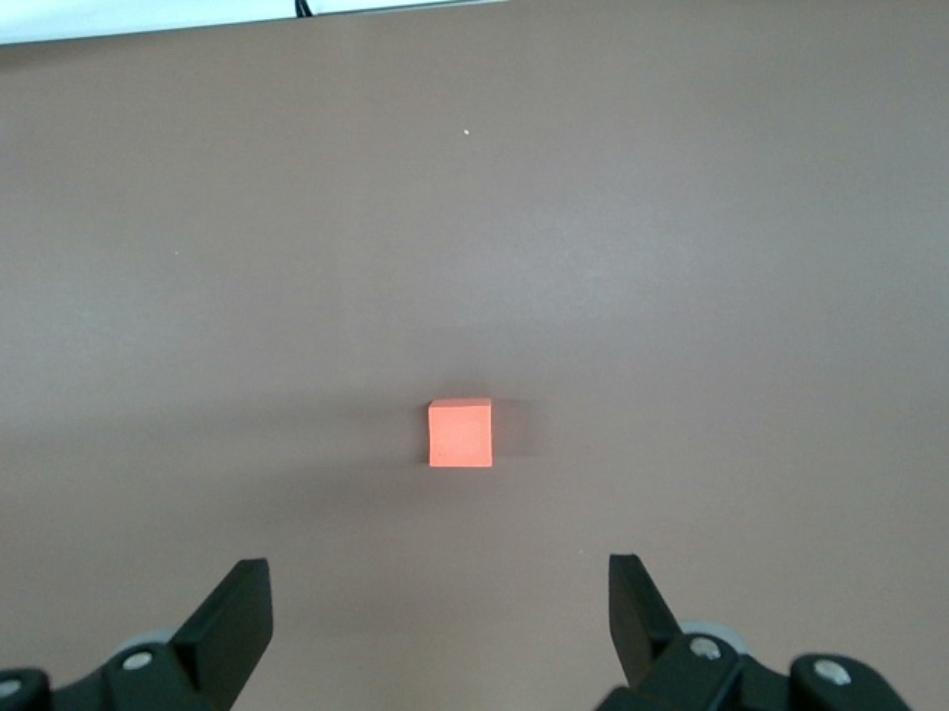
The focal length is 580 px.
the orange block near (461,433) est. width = 2.4 in
